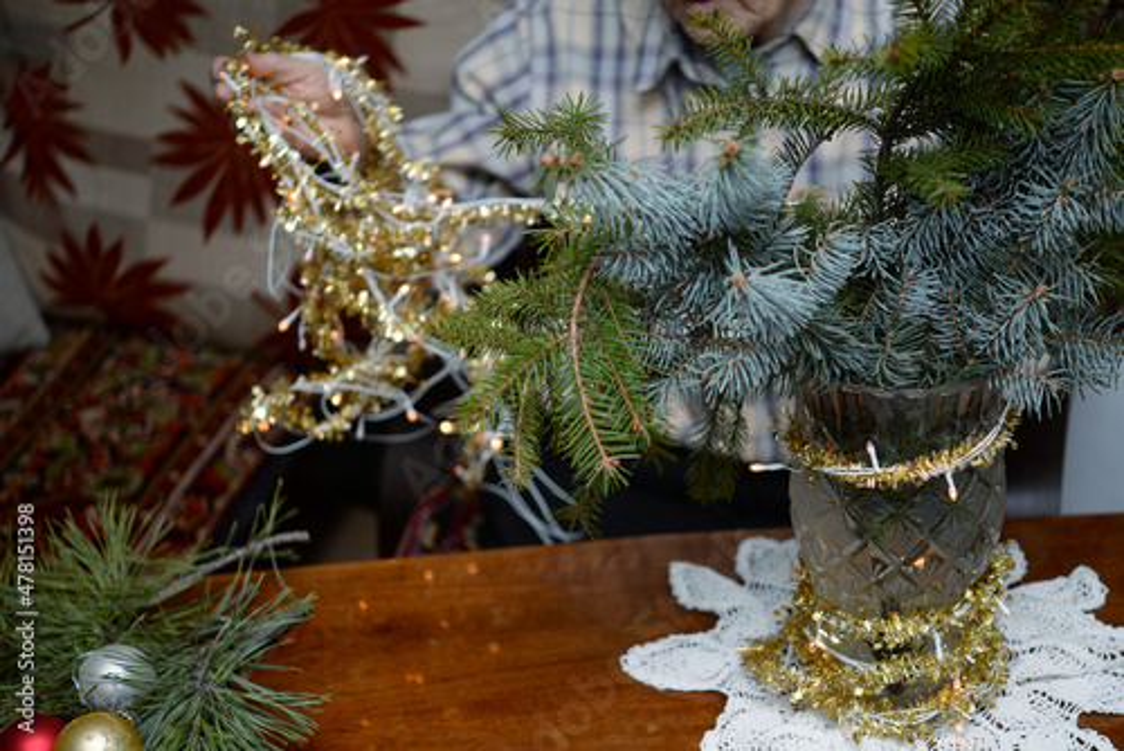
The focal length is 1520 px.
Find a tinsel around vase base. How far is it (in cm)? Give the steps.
Position in the image: (900, 666)
Edges: (751, 671), (1005, 650)
Size in the image = √((1005 - 751)² + (671 - 650)²) = 255 px
Real size ≈ 19.1 cm
Depth = focal length × real size / size in the image = 1520 × 19.1 / 255 = 113.9 cm
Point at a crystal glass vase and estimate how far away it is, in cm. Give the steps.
Position in the image: (895, 511)
Edges: (886, 707), (907, 392)
Size in the image = √((907 - 886)² + (707 - 392)²) = 316 px
Real size ≈ 22.8 cm
Depth = focal length × real size / size in the image = 1520 × 22.8 / 316 = 109.7 cm
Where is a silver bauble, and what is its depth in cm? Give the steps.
Position in the image: (113, 677)
Edges: (79, 693), (149, 664)
Size in the image = √((149 - 79)² + (693 - 664)²) = 76 px
Real size ≈ 5.8 cm
Depth = focal length × real size / size in the image = 1520 × 5.8 / 76 = 116.0 cm
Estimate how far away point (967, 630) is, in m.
1.141
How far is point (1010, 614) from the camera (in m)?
1.231
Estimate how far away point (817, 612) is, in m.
1.150
